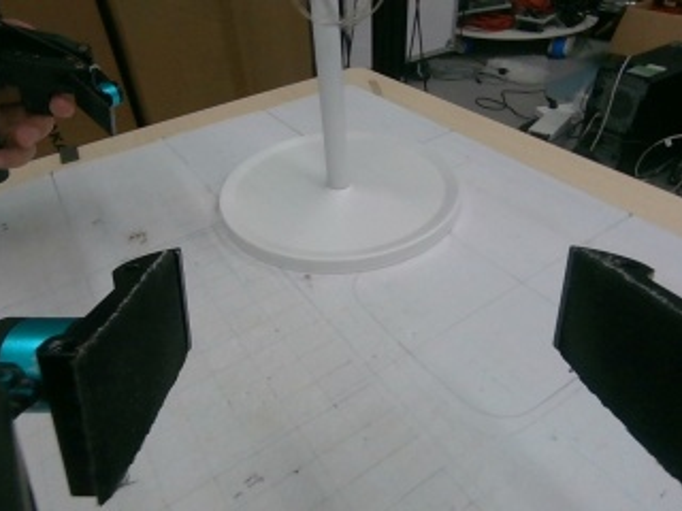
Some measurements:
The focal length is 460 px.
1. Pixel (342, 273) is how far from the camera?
32.9 cm
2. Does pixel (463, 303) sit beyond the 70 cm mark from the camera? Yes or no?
no
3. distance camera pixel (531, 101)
212.6 cm
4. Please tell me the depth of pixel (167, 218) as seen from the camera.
39.8 cm
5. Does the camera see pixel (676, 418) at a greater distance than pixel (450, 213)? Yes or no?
no
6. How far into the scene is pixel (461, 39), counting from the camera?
267.2 cm
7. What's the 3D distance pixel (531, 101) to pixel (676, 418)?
232.5 cm
